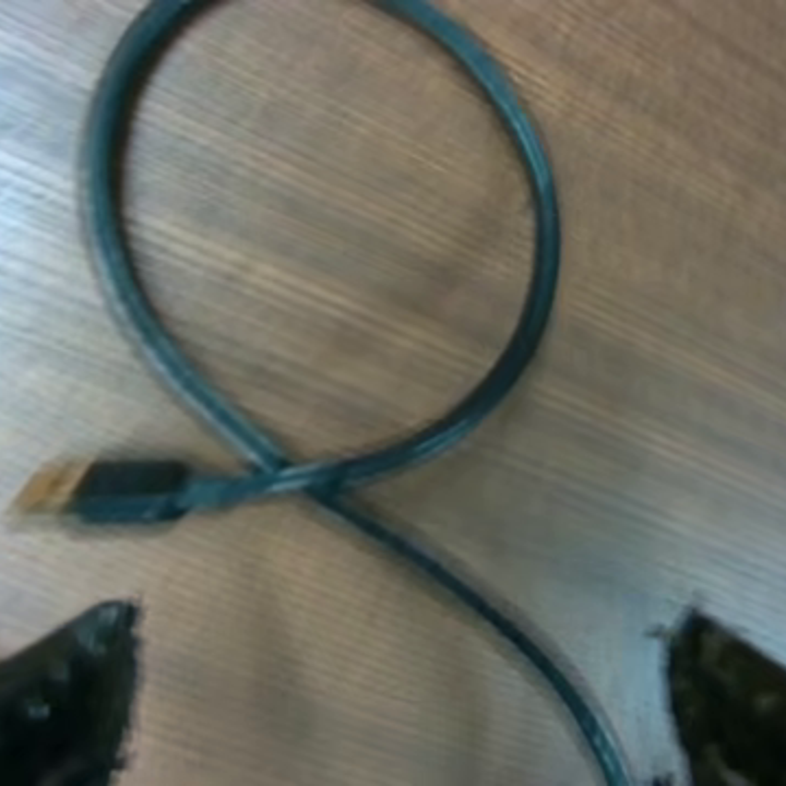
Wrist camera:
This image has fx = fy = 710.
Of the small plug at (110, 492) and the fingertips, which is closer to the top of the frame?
the small plug at (110, 492)
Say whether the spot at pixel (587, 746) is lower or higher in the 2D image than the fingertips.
lower
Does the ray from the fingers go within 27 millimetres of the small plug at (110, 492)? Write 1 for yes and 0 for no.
0
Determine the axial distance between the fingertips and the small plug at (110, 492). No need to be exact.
37 millimetres
